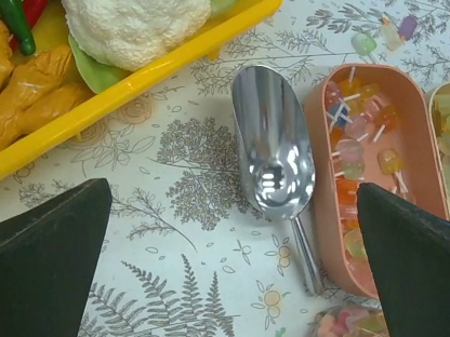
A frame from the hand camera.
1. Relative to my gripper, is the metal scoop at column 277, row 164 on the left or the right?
Right, I think.
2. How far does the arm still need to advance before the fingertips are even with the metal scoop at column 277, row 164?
The metal scoop at column 277, row 164 is 10.3 centimeters ahead.
